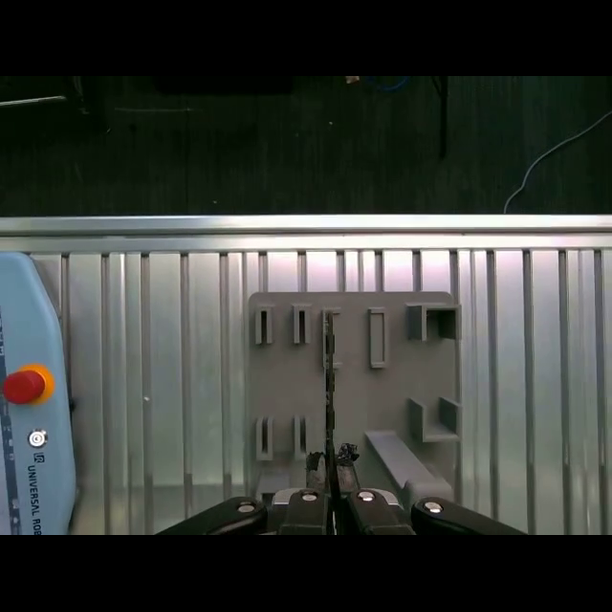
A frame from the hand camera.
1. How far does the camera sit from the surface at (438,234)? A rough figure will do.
Roughly 40 centimetres.
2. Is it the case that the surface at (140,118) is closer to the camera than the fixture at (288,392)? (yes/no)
No
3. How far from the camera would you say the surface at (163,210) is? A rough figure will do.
That's 119 centimetres.
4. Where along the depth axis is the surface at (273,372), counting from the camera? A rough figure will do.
Approximately 38 centimetres.
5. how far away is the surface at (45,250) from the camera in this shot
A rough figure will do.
Estimated at 37 centimetres.
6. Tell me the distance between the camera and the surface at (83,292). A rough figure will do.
Around 38 centimetres.
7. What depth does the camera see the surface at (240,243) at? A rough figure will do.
Roughly 38 centimetres from the viewpoint.
